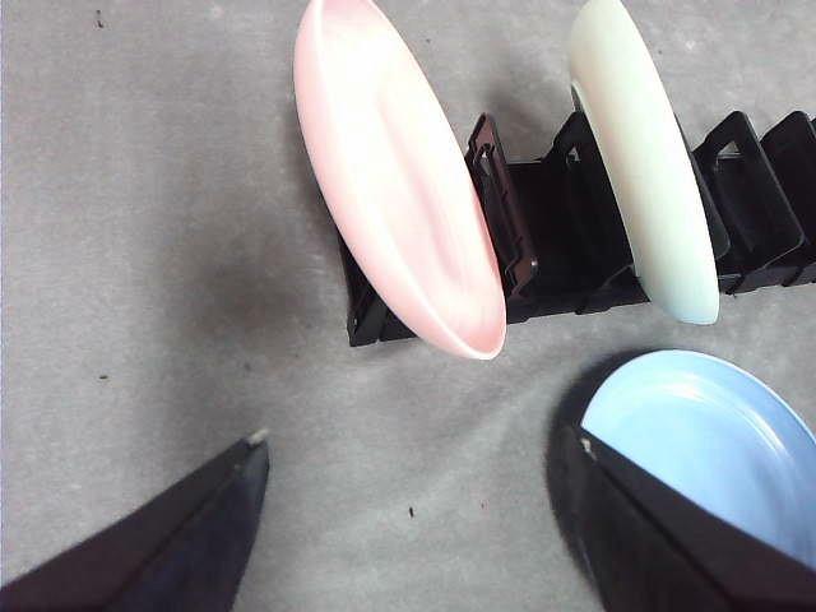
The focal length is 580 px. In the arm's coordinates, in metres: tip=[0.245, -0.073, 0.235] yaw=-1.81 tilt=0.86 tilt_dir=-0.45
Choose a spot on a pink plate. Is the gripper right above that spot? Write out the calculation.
Pink plate: at (389, 166)
Spot straight below the gripper: (327, 543)
Gap right in the image ≈ 0.016 m
Gap up in the image ≈ 0.193 m
Image right, in the arm's axes = (cos(yaw), sin(yaw)) = (cos(-1.81), sin(-1.81)) = (-0.237, -0.972)
Image up, in the arm's axes = (-sin(yaw), cos(yaw)) = (0.972, -0.237)
Move = gap right × image right + gap up × image up = 0.016 × (-0.237, -0.972) + 0.193 × (0.972, -0.237) = (0.184, -0.061) m
Target = tip + move = (0.245, -0.073) + (0.184, -0.061) = (0.429, -0.134) m
Distance to move = √(0.184² + (-0.061)²) = 0.194 m
Lined up (within 0.02 m)? 0.194 ≥ 0.02, so no
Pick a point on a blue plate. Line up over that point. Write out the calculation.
Blue plate: at (706, 427)
Spot straight below the gripper: (327, 543)
Gap right in the image ≈ 0.249 m
Gap up in the image ≈ 0.075 m
Image right, in the arm's axes = (cos(yaw), sin(yaw)) = (cos(-1.81), sin(-1.81)) = (-0.237, -0.972)
Image up, in the arm's axes = (-sin(yaw), cos(yaw)) = (0.972, -0.237)
Move = gap right × image right + gap up × image up = 0.249 × (-0.237, -0.972) + 0.075 × (0.972, -0.237) = (0.014, -0.260) m
Target = tip + move = (0.245, -0.073) + (0.014, -0.260) = (0.259, -0.333) m
Distance to move = √(0.014² + (-0.260)²) = 0.260 m
Lined up to begin with (within 0.02 m)? 0.260 ≥ 0.02, so no
